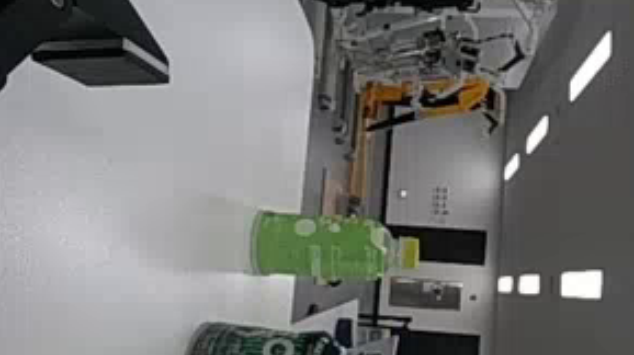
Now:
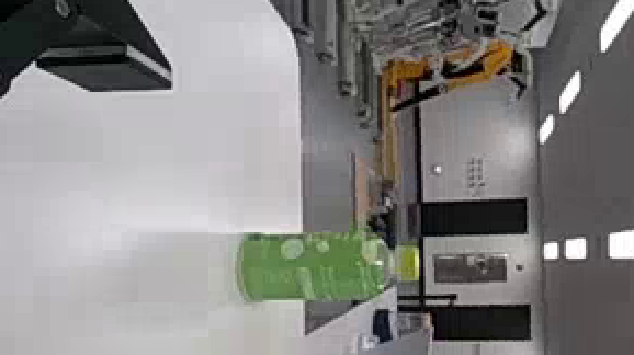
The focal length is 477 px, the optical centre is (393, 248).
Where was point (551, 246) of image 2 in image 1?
[506, 280]
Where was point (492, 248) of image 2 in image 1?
[449, 276]
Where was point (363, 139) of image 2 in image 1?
[336, 154]
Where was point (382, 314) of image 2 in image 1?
[345, 323]
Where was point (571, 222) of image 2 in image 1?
[526, 257]
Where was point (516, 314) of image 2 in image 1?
[466, 343]
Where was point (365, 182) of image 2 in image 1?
[333, 196]
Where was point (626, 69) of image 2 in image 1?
[591, 119]
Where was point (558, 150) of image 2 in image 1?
[521, 187]
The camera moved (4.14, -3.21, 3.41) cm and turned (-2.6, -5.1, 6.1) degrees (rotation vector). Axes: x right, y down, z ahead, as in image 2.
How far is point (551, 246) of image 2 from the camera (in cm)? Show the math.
Match in image 1: (506, 280)
Lens distortion: small
Without the rotation = (506, 280) rotated by (2.6, 5.1, -6.1) degrees = (553, 244)
Disparity in x = 553 - 551 = 2 px, too small to triangulate
Estimated depth ~ 944.9 cm
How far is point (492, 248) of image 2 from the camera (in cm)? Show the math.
Match in image 1: (449, 276)
Lens distortion: small
Without the rotation = (449, 276) rotated by (2.6, 5.1, -6.1) degrees = (494, 246)
Disparity in x = 494 - 492 = 2 px, too small to triangulate
Estimated depth ~ 1076.9 cm
